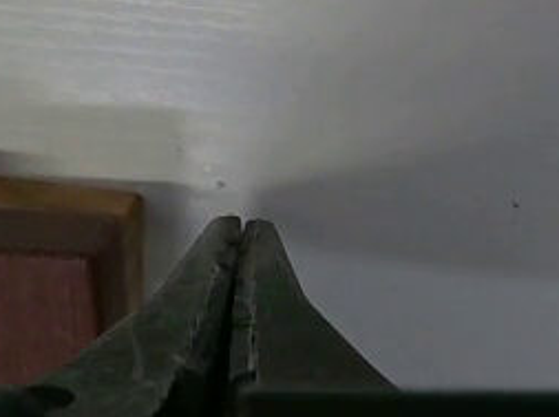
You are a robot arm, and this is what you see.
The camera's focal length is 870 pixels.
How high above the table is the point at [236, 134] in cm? 0.0 centimeters.
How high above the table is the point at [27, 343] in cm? 2.9 centimeters.
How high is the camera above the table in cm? 13.9 centimeters.
